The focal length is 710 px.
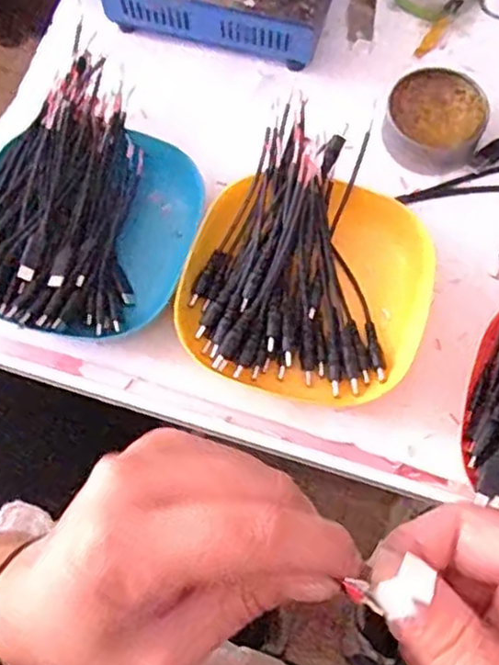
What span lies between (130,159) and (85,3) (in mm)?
163

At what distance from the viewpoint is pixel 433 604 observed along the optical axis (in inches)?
8.05

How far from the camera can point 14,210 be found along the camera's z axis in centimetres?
42.2

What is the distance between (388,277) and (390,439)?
0.319 feet

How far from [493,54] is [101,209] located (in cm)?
29.2

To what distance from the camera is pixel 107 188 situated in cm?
44.3

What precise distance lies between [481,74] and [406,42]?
0.057 m

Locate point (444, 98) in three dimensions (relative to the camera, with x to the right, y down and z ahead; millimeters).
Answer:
(127, -152, 467)

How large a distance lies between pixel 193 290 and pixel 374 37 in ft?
0.783

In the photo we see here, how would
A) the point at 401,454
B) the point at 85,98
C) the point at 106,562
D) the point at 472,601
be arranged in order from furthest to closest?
the point at 85,98
the point at 401,454
the point at 472,601
the point at 106,562

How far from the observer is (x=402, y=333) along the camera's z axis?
414 millimetres

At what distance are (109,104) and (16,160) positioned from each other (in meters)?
0.068

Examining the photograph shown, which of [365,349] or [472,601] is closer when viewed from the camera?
[472,601]

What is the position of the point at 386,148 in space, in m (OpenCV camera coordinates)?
(0.090, -0.120, 0.470)

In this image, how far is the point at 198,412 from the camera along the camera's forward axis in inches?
16.31

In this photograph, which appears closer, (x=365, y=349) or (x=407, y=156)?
(x=365, y=349)

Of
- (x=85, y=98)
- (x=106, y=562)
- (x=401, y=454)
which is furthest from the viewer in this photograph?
(x=85, y=98)

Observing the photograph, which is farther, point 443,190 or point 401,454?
point 443,190

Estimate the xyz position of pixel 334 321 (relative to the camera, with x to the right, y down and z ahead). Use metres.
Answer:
(0.050, -0.006, 0.415)

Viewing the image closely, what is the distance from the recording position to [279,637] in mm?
748

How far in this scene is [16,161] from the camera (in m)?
0.433

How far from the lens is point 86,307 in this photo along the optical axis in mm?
415

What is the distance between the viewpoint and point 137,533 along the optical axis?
19.5 cm
